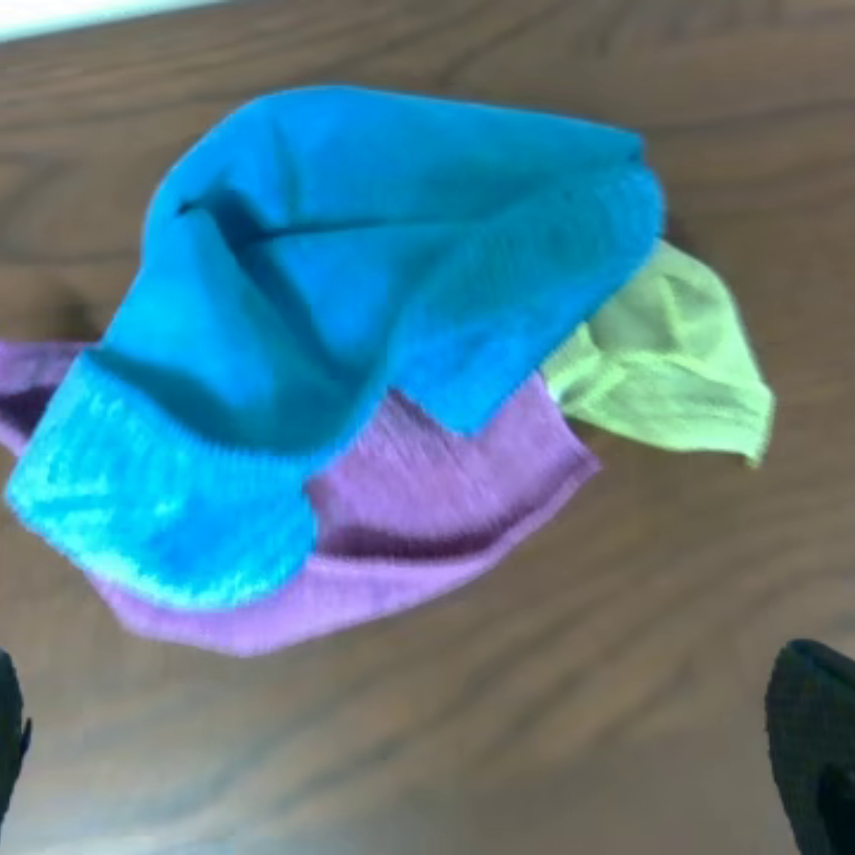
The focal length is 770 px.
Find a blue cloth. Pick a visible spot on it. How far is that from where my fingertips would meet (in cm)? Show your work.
Where the fingertips would meet: pixel (378, 707), depth ≈ 9.5 cm
Blue cloth: pixel (395, 236), depth ≈ 26.0 cm
Forward = object depth - fingertip depth = 26.0 - 9.5 = 16.5 cm
Right of the fingertips ≈ 0.5 cm
Down from the fingertips ≈ -9.8 cm
Straight-line distance = √(forward² + right² + down²) = √(16.5² + 0.5² + (-9.8)²) = 19.2 cm
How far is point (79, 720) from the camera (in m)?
0.295
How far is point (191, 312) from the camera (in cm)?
23.1
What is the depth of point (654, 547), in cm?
31.6
